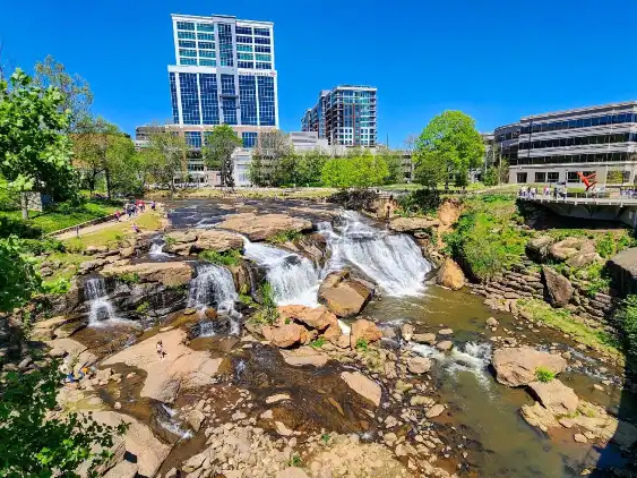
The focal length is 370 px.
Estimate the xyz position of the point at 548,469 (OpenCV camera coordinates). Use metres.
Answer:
(8.09, 8.09, 12.69)

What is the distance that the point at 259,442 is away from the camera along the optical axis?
44.4ft

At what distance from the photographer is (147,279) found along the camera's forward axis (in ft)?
77.8

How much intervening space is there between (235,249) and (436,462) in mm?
20638

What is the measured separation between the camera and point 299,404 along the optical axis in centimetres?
1548

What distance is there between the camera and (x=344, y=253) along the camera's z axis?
3522 centimetres

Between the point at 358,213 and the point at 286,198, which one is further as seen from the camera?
the point at 286,198

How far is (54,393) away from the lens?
6.37 meters

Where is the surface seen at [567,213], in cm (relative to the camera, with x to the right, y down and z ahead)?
(2385, -244, 3448)

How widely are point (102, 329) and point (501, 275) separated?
98.1 ft

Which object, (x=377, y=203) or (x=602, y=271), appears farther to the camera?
(x=377, y=203)

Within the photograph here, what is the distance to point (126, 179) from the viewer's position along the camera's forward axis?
2578 inches

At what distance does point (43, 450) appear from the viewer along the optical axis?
530 cm

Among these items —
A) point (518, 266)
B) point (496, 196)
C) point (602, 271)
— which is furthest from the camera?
point (496, 196)

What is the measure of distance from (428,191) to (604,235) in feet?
80.0

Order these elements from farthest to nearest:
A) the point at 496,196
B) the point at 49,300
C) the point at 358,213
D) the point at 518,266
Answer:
the point at 358,213
the point at 496,196
the point at 518,266
the point at 49,300

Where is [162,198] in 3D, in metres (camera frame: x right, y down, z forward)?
(-31.96, -8.26, 76.57)

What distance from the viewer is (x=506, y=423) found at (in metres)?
15.0

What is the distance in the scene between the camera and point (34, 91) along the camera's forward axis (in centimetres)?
694

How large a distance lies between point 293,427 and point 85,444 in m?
9.53

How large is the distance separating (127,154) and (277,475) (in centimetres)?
6834

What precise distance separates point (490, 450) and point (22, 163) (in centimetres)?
1664

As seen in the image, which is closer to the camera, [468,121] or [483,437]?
[483,437]
